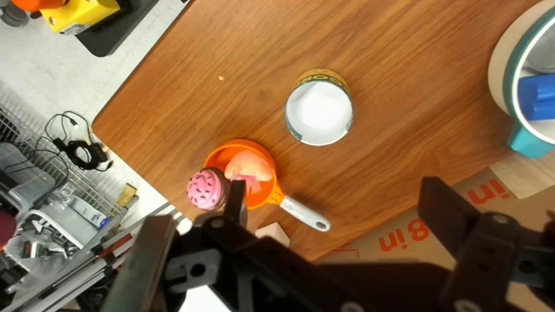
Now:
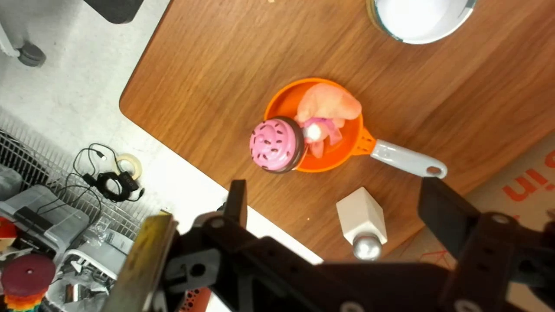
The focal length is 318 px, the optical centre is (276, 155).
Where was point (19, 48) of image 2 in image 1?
[2, 7]
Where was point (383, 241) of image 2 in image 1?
hidden
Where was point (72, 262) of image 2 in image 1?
[33, 221]
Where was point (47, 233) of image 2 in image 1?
[11, 192]
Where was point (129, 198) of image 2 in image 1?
[97, 168]
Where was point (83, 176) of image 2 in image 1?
[54, 140]
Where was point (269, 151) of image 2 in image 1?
[199, 196]
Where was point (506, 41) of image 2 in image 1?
[385, 142]
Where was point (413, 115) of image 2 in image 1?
[318, 179]
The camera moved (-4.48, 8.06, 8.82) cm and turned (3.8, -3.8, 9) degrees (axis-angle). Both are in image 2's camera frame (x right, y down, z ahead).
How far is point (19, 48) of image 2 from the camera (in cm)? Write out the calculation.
Match in image 1: (2, 7)
Lens distortion: small
Corrected for the turn = (2, 7) rotated by (-3.8, 3.8, -9) degrees = (26, 78)
Disparity in y = 78 - 48 = 30 px
Pixels from centre = 78 - 155 = -77 px
Depth = (focal length * move down - pixels from centre * move ahead) / disparity = (318 * 8.06 - (-77) * 8.82) / 30 = (2563.08 - (-679.14)) / 30 = 3242.22 / 30 = 108.1 cm
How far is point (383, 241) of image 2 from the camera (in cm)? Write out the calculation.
Match in image 1: hidden, so can't triangulate
Estimated depth ≈ 28.9 cm
